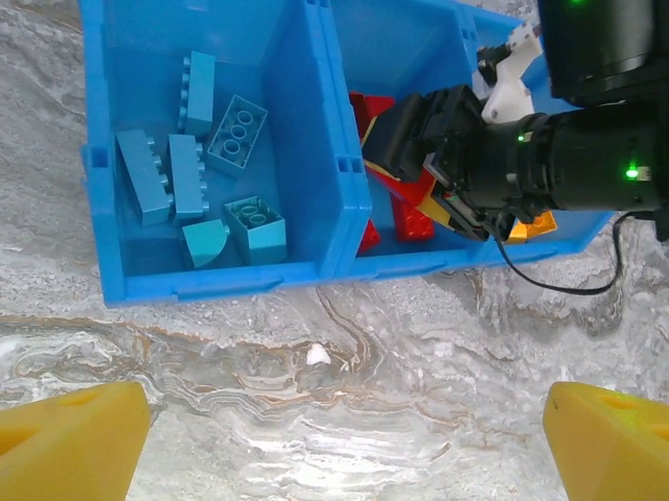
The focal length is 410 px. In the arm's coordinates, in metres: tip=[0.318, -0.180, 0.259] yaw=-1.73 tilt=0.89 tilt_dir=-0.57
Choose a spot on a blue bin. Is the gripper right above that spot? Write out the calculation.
Blue bin: at (214, 283)
Spot straight below the gripper: (202, 399)
Offset right in the image ~ -0.007 m (measured in the arm's xy plane; from this camera angle, the point appears right of the landing spot)
Offset up in the image ~ 0.073 m
Image right, in the arm's axes = (cos(yaw), sin(yaw)) = (cos(-1.73), sin(-1.73)) = (-0.159, -0.987)
Image up, in the arm's axes = (-sin(yaw), cos(yaw)) = (0.987, -0.159)
Move = offset right * image right + offset up * image up = -0.007 * (-0.159, -0.987) + 0.073 * (0.987, -0.159) = (0.073, -0.005) m
New position = tip + move = (0.318, -0.180) + (0.073, -0.005) = (0.391, -0.185) m
Length of the move = sqrt(0.073**2 + (-0.005)**2) = 0.073 m
Lined up (within 0.02 m)? 0.073 >= 0.02, so no
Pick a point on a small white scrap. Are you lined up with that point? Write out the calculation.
Small white scrap: at (318, 355)
Spot straight below the gripper: (202, 399)
Offset right in the image ~ 0.091 m
Offset up in the image ~ 0.036 m
Image right, in the arm's axes = (cos(yaw), sin(yaw)) = (cos(-1.73), sin(-1.73)) = (-0.159, -0.987)
Image up, in the arm's axes = (-sin(yaw), cos(yaw)) = (0.987, -0.159)
Move = offset right * image right + offset up * image up = 0.091 * (-0.159, -0.987) + 0.036 * (0.987, -0.159) = (0.021, -0.096) m
New position = tip + move = (0.318, -0.180) + (0.021, -0.096) = (0.339, -0.276) m
Length of the move = sqrt(0.021**2 + (-0.096)**2) = 0.098 m
Lined up (within 0.02 m)? 0.098 >= 0.02, so no
